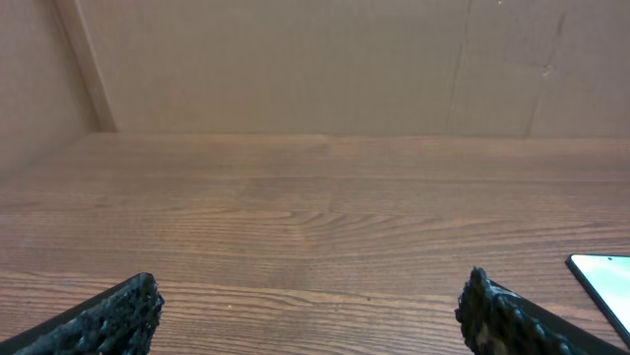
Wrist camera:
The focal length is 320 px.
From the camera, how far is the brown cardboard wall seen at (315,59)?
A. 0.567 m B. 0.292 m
A. 0.567 m
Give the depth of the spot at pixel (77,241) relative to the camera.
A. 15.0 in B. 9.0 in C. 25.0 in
A. 15.0 in
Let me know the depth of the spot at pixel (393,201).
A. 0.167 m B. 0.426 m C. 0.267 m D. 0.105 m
B. 0.426 m
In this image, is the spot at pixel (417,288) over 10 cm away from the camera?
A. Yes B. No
A. Yes
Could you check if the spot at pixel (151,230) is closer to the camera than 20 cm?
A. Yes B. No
B. No
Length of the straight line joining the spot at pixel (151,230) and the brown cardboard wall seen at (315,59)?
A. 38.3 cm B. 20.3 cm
A. 38.3 cm
